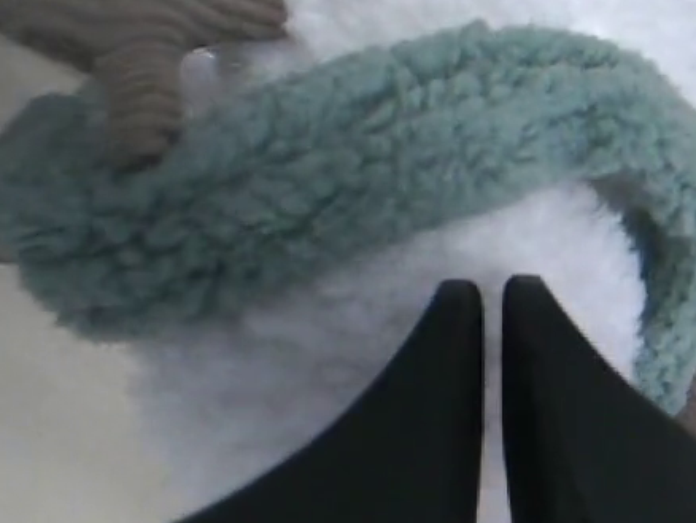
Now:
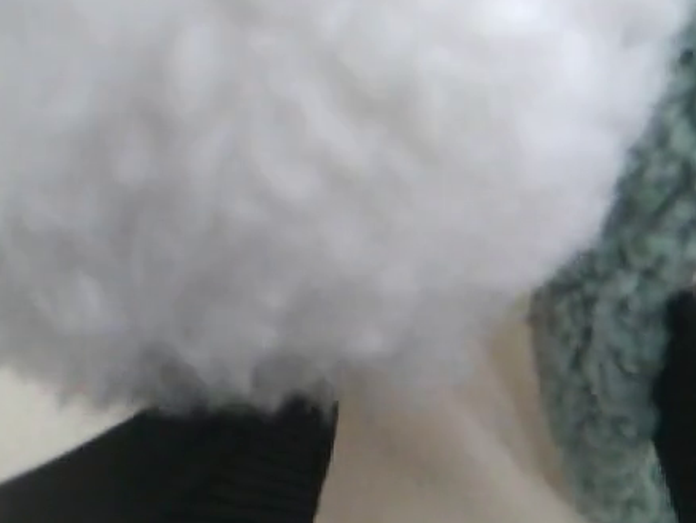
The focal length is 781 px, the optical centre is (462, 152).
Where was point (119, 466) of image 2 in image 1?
on the gripper
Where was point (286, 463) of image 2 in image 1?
on the gripper
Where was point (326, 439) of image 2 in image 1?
on the gripper
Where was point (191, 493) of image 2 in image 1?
on the gripper
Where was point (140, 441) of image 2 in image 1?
on the gripper
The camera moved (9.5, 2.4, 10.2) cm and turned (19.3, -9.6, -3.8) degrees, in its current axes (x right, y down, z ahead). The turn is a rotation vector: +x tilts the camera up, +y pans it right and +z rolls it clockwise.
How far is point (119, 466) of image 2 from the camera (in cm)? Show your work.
Same point in image 1: it moves with the camera, so can't triangulate
Depth ~ 6.7 cm
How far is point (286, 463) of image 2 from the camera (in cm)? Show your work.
Same point in image 1: it moves with the camera, so can't triangulate
Depth ~ 9.1 cm
